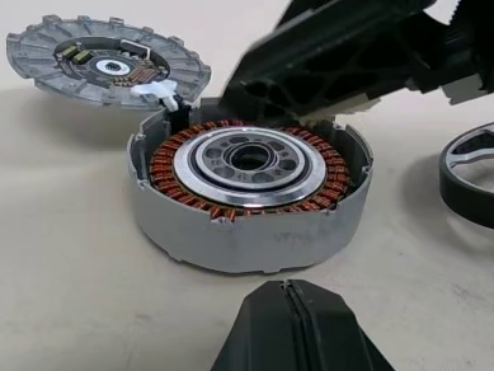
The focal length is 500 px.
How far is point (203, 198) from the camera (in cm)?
17.8
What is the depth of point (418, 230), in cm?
20.4
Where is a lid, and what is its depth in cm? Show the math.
Location: (84, 59)
Edges: (6, 48), (209, 74)
Span in the image = √((209 − 6)² + (74 − 48)²) = 205 px
True span ≈ 9.1 cm
Distance from the camera = focal length × true span ÷ span in the image = 500 × 9.1 ÷ 205 = 22.2 cm
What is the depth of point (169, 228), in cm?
17.2
